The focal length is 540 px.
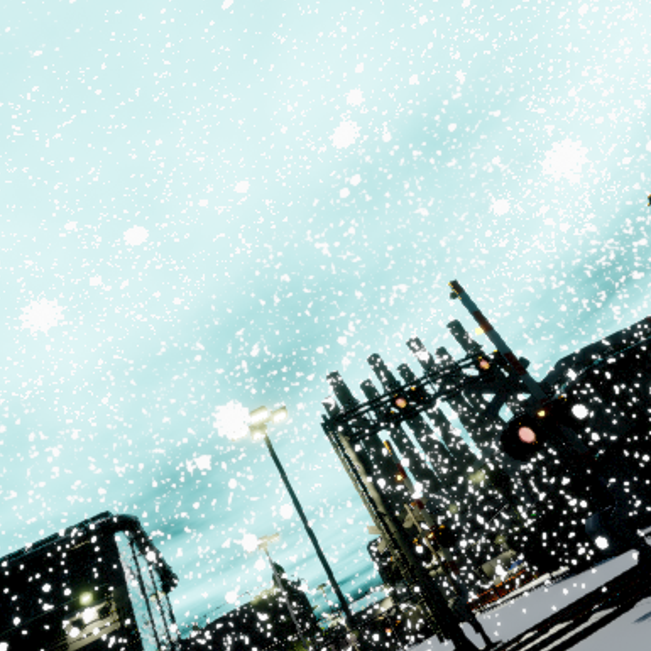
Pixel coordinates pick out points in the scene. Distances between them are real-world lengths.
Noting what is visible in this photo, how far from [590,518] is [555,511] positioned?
97.1 ft

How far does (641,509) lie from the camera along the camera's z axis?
4383 centimetres

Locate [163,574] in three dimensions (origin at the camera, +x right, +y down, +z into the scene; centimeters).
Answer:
(-1446, 2091, 4785)

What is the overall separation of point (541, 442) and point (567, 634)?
5.25 meters

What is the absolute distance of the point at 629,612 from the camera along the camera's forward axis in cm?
1297

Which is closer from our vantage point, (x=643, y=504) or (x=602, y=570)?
(x=602, y=570)

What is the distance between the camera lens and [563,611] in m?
19.4

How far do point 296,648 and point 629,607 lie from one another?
68.4m

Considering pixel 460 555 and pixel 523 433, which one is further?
pixel 460 555

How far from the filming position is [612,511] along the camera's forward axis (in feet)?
39.1

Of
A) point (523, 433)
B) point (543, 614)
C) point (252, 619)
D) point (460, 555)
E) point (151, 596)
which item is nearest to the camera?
point (523, 433)

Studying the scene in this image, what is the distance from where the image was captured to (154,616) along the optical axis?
141ft

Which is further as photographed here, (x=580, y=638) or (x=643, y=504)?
(x=643, y=504)

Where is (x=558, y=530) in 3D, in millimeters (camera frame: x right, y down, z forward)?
(14356, 12699, 39827)

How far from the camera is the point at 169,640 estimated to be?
46.6 m

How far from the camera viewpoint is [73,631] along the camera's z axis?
30.8 feet

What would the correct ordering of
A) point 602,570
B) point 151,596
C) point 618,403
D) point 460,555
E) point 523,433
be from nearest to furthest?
point 523,433, point 602,570, point 618,403, point 151,596, point 460,555

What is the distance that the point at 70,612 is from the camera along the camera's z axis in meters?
32.8

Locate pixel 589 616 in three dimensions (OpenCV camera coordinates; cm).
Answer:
(601, 674, 1514)

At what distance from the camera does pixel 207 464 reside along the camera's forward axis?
292 cm

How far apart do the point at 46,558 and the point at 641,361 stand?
42647 millimetres

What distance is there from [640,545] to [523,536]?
116 ft

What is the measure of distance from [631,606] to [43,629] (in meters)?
32.2
